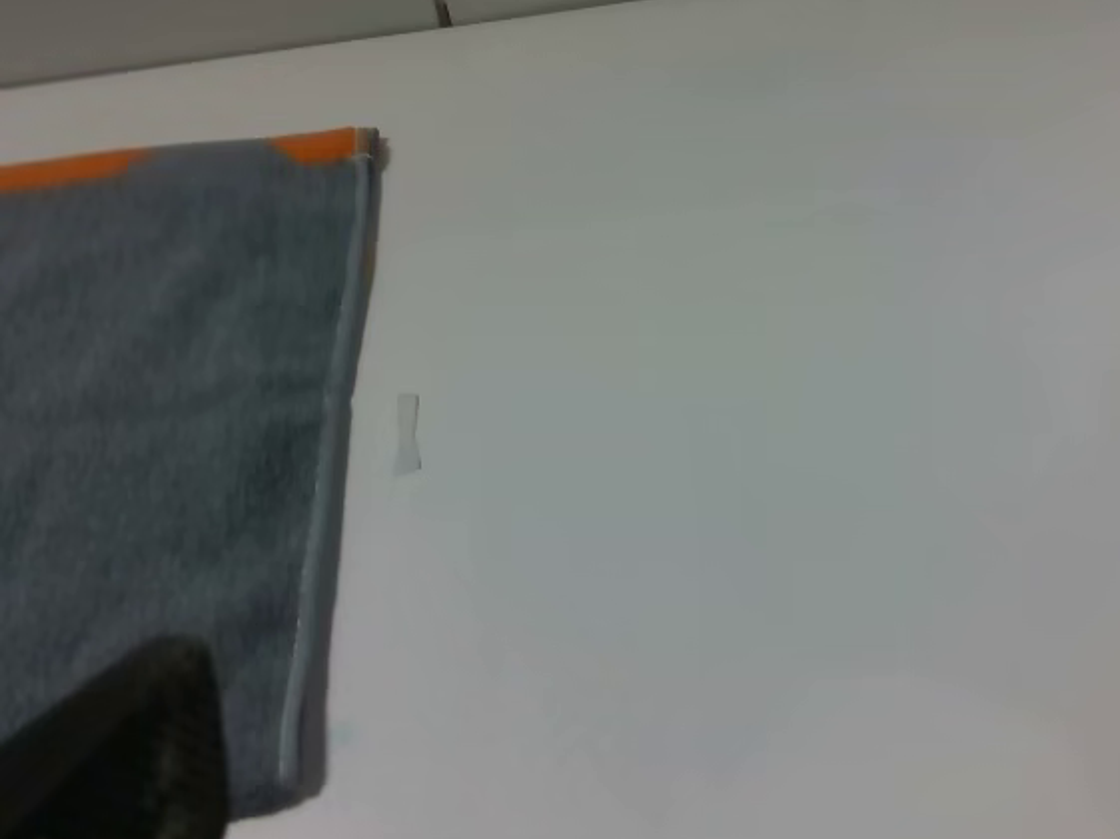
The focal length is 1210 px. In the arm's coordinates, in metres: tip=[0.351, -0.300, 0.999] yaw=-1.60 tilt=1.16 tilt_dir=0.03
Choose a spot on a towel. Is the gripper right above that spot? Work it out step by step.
Towel: at (162, 382)
Spot straight below the gripper: below the picture
Gap right in the picture ≈ -0.218 m
Gap up in the picture ≈ 0.294 m
Picture right, in the arm's axes = (cos(yaw), sin(yaw)) = (cos(-1.60), sin(-1.60)) = (-0.029, -1.000)
Picture up, in the arm's axes = (-sin(yaw), cos(yaw)) = (1.000, -0.029)
Move = gap right · picture right + gap up · picture up = -0.218 · (-0.029, -1.000) + 0.294 · (1.000, -0.029) = (0.300, 0.209) m
New position = tip + move = (0.351, -0.300) + (0.300, 0.209) = (0.651, -0.091) m
Distance to move = √(0.300² + 0.209²) = 0.366 m
Lined up (within 0.02 m)? 0.366 ≥ 0.02, so no
